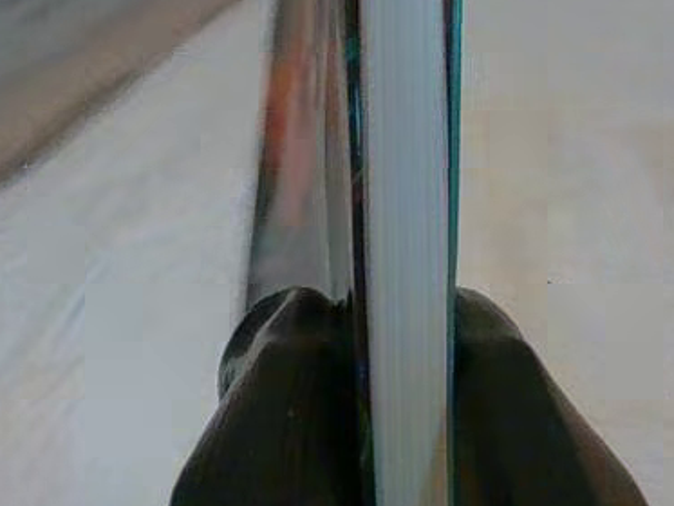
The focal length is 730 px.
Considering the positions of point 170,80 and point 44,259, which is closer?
point 44,259

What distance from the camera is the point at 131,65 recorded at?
2.593 ft

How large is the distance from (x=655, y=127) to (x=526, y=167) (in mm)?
97

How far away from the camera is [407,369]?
68mm

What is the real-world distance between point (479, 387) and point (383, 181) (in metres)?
0.021

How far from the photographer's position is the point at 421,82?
0.215ft

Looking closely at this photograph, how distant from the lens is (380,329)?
0.221 feet

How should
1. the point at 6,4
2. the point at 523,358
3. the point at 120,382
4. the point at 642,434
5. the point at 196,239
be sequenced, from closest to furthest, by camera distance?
the point at 523,358 → the point at 642,434 → the point at 120,382 → the point at 196,239 → the point at 6,4

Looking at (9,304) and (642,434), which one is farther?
(9,304)

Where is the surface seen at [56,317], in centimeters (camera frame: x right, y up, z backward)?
(-16.3, -3.8, -42.4)

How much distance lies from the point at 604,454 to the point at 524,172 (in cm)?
42.9

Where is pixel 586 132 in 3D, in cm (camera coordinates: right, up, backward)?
(17.0, 8.1, -51.0)

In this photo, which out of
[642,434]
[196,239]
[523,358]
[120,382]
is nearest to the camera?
[523,358]

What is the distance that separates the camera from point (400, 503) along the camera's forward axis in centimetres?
6.8

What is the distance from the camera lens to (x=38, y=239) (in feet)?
1.684

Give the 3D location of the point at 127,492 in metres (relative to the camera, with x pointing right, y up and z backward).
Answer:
(-0.088, -0.101, -0.309)

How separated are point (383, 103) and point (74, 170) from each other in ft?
1.917

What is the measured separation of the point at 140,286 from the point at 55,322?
5.2cm

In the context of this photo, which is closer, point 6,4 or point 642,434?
point 642,434

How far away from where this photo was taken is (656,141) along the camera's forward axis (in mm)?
484

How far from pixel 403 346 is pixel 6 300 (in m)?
0.435

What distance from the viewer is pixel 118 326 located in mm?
405

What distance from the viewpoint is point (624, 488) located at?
0.210 feet
